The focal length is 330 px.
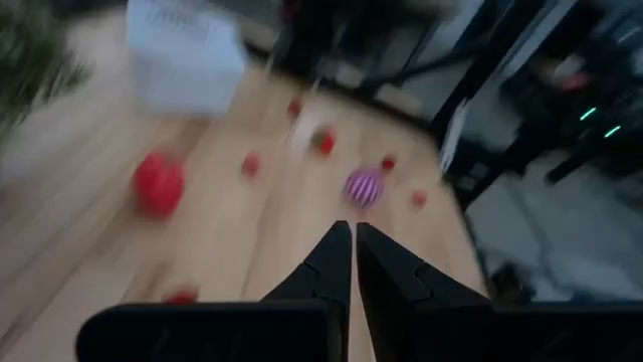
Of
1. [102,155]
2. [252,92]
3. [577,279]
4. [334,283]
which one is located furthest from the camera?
[577,279]

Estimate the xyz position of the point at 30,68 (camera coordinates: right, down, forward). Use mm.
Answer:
(-200, -78, 219)

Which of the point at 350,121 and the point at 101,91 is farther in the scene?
the point at 350,121

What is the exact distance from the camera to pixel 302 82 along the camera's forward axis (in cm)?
71.3

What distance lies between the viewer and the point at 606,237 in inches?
111.62

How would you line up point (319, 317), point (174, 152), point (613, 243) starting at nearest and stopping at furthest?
point (319, 317)
point (174, 152)
point (613, 243)

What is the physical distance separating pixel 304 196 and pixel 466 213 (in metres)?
0.328

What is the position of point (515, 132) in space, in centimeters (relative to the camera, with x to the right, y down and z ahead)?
(47.2, -12.8, 79.5)

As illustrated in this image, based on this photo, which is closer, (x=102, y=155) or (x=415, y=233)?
(x=102, y=155)

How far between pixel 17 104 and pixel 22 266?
13.0 cm

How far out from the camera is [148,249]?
304 mm

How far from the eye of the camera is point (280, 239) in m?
0.378

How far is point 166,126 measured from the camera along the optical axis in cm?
43.6

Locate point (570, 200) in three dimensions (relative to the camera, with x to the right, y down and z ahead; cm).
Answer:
(241.0, 16.0, 315.1)

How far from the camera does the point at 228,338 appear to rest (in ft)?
0.117

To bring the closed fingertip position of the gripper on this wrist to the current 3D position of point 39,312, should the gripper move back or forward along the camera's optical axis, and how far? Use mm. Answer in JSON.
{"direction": "forward", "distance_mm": 128}

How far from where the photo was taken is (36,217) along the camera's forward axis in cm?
28.4

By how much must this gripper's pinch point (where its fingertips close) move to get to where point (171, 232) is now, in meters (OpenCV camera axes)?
(-0.164, 0.030, 0.218)

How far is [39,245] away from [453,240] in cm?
51.3

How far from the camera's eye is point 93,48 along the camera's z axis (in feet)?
1.628

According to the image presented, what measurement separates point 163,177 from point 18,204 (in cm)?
12.0

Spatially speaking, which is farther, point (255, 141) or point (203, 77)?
point (255, 141)

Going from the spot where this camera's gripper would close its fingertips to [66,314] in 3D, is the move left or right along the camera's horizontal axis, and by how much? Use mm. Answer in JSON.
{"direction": "left", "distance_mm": 204}

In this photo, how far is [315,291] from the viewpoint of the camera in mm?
63

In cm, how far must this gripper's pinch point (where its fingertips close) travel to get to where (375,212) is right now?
38.4

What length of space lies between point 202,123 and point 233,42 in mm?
170

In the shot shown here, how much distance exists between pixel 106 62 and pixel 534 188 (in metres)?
3.430
